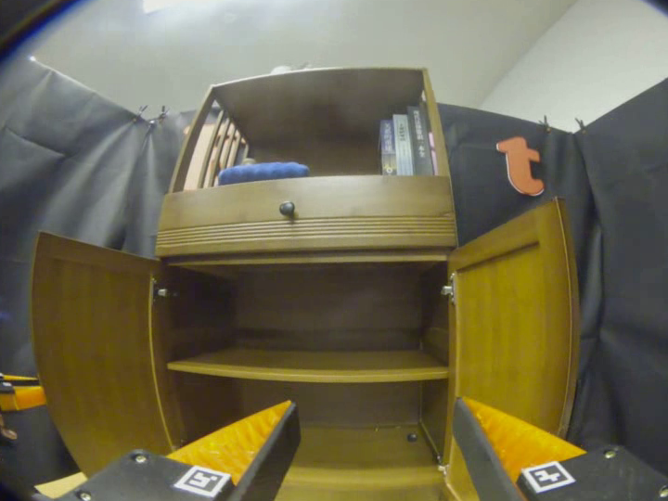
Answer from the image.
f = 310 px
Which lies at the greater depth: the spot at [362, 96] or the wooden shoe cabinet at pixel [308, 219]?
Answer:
spot at [362, 96]
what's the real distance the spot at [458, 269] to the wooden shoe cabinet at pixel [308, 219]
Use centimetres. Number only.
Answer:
27.4
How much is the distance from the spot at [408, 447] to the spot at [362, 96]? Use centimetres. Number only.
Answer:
114.9
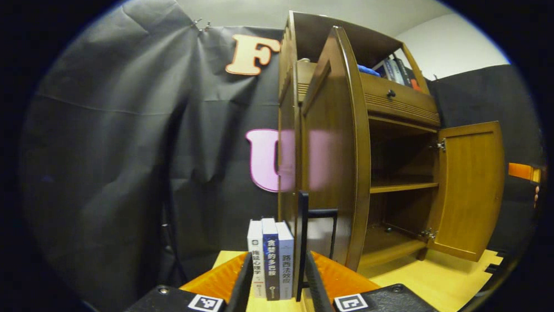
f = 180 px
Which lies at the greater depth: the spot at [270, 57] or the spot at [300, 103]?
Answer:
spot at [270, 57]
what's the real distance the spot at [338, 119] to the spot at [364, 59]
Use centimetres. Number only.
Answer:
81.5
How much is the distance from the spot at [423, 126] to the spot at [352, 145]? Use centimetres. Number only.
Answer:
49.7
